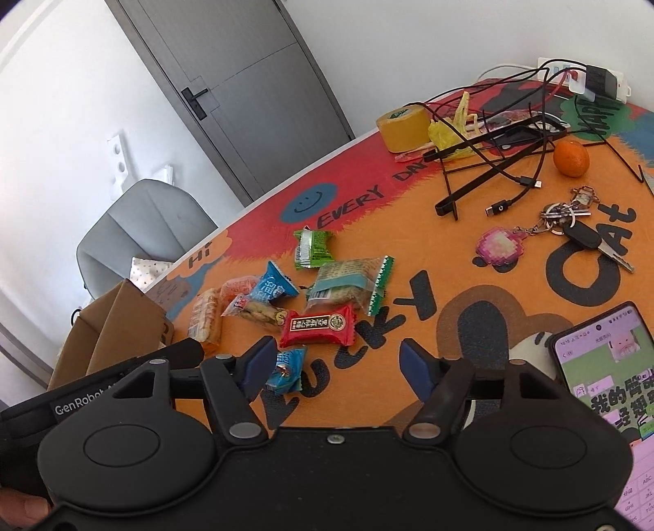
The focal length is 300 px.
Q1. the small green pack located at 311,249 vs the green-edged cake pack located at 348,283, which is further away
Answer in JSON.
A1. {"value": "small green pack"}

Q2. From this vantage point, how far off is the point at 372,123, in mm? Answer in JSON.
A2. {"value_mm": 1531}

Q3. The red candy pack located at 318,324 — depth, in mm? Answer in JSON.
A3. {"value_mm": 245}

Q4. closer one? the point at 383,210 / the point at 422,146
Answer in JSON.
A4. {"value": "point at 383,210"}

Q5. What's the 3D distance the green-edged cake pack located at 348,283 to the point at 274,108, in mm? Answer in JSON.
A5. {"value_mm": 1796}

